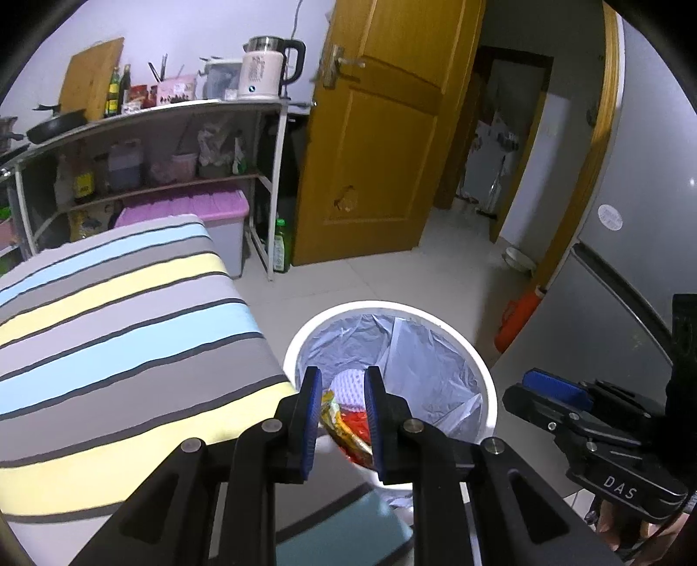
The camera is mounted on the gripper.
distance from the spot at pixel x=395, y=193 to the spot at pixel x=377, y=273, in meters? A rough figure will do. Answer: 0.42 m.
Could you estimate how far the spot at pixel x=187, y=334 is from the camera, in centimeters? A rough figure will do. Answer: 21 cm.
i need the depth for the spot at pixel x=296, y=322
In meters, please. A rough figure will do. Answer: 0.97 m.
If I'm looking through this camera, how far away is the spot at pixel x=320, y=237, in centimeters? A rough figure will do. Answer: 119 cm.
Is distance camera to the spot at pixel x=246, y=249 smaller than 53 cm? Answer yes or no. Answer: No.
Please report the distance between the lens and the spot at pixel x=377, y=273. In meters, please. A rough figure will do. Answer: 1.33 m.
